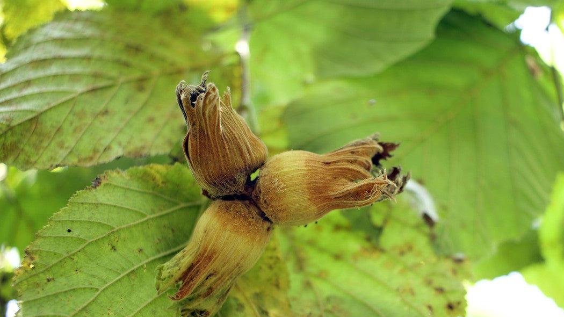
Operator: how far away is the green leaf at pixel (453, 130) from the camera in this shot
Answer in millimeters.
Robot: 315
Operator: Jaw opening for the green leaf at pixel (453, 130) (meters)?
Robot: 0.08
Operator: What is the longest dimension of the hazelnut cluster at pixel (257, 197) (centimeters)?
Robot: 7
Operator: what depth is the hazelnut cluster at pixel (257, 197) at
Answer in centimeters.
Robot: 22
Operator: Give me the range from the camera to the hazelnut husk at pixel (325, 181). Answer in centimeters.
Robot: 22
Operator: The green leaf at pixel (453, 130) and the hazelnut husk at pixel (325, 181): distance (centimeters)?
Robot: 11
